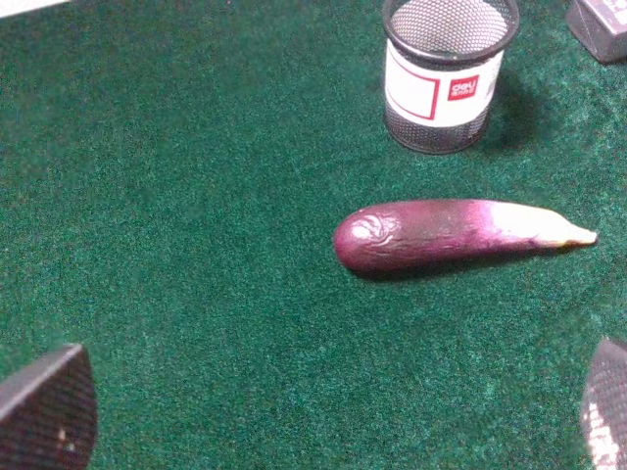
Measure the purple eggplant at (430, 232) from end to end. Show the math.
Physical size ≈ 15.3 cm
Edges: (334, 245), (559, 215)
Apparent size = √((559 − 334)² + (245 − 215)²) = 227 px
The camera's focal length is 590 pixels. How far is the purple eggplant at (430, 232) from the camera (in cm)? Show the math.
Depth = focal length × physical size / apparent size = 590 × 15.3 / 227 = 39.8 cm
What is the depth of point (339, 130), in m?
0.475
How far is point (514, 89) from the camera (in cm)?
48.6
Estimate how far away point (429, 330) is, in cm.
38.2
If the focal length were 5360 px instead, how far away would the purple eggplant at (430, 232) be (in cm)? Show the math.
Depth = focal length × physical size / apparent size = 5360 × 15.3 / 227 = 361.3 cm
